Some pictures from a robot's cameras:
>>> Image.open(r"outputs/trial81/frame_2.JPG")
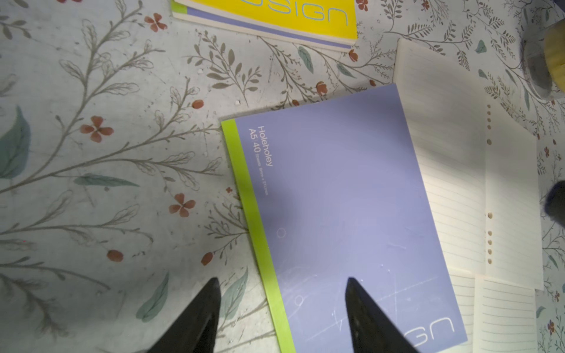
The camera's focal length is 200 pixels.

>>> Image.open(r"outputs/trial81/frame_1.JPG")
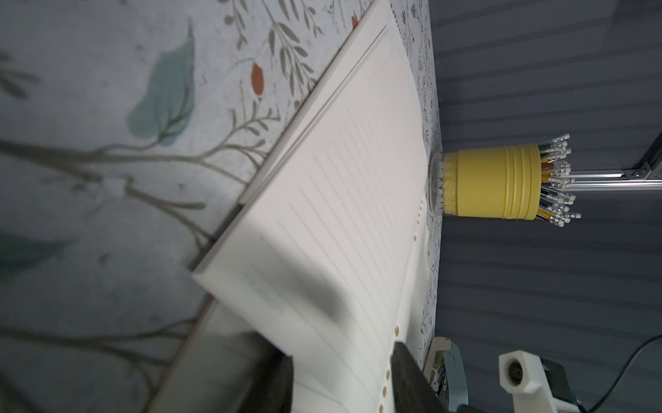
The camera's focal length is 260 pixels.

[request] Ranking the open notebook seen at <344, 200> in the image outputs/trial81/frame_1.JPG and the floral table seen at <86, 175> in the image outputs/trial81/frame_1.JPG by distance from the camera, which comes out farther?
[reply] The open notebook, by depth.
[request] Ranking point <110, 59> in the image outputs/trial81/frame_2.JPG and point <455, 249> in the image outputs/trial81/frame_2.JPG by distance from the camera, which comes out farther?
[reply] point <455, 249> in the image outputs/trial81/frame_2.JPG
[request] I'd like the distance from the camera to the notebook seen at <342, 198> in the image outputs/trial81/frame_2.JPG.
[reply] Looks like 16.4 cm.
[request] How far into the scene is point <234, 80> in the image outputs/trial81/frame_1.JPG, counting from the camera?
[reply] The camera is 8.2 cm from point <234, 80> in the image outputs/trial81/frame_1.JPG.
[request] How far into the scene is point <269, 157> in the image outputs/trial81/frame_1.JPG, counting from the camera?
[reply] Estimated at 9.4 cm.
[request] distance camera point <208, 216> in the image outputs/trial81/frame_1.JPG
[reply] Estimated at 7.4 cm.
